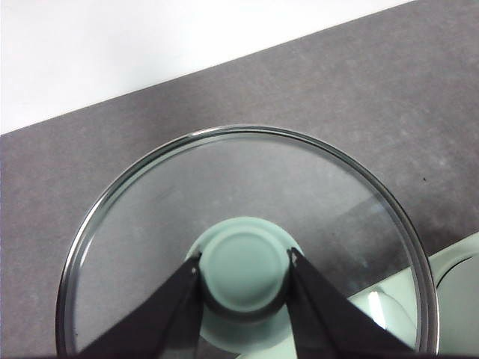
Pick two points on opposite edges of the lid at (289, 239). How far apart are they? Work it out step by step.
Physical size ≈ 15.8 cm
Opposite edges: (72, 246), (416, 235)
Size in pixels = √((416 − 72)² + (246 − 235)²) = 344 px
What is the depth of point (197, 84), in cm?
51.1
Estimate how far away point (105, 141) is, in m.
0.462
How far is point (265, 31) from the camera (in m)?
0.514
